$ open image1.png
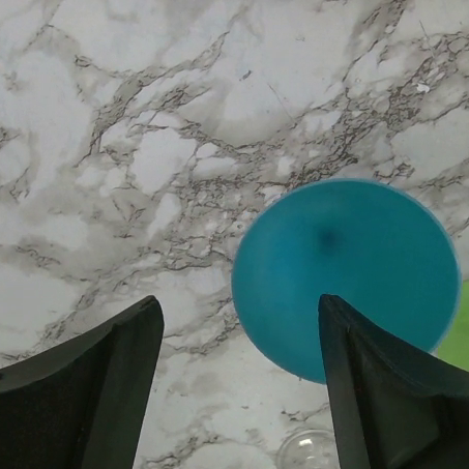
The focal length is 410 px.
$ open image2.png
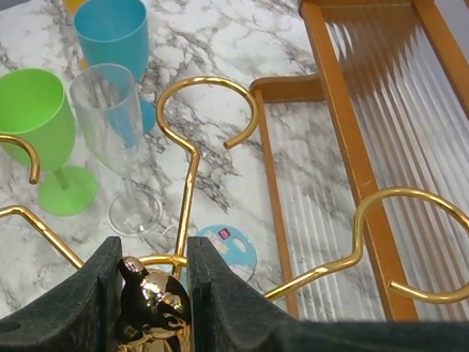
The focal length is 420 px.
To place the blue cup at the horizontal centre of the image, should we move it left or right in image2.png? Right.
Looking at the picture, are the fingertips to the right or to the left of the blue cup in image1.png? Left.
